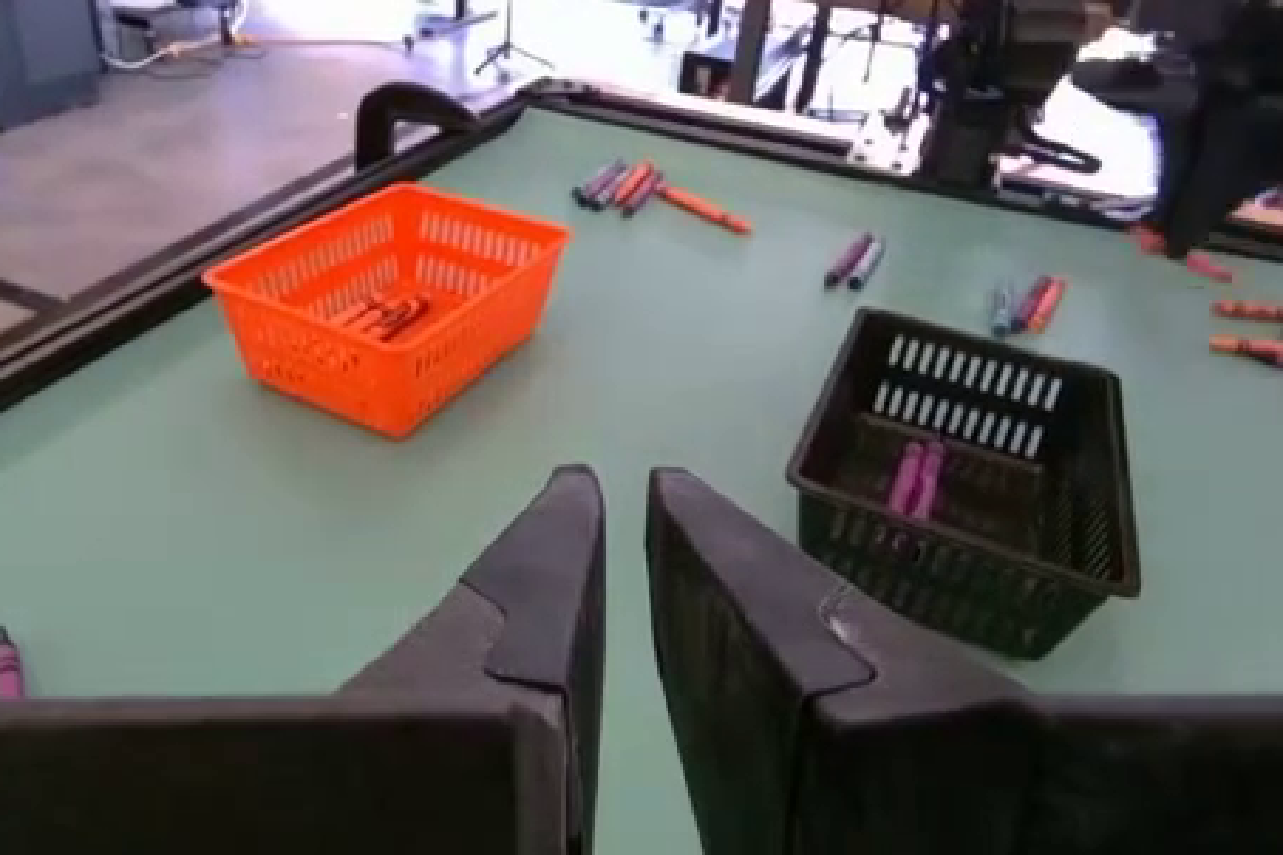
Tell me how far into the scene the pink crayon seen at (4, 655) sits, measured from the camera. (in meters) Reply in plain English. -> From the lens, the pink crayon seen at (4, 655) is about 0.298 m away.
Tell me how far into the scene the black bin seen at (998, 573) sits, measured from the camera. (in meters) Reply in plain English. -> From the lens, the black bin seen at (998, 573) is about 0.308 m away.
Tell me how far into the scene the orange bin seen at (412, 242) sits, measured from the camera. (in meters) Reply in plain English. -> From the lens, the orange bin seen at (412, 242) is about 0.518 m away.
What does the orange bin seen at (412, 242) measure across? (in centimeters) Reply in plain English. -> The orange bin seen at (412, 242) is roughly 17.3 cm across.
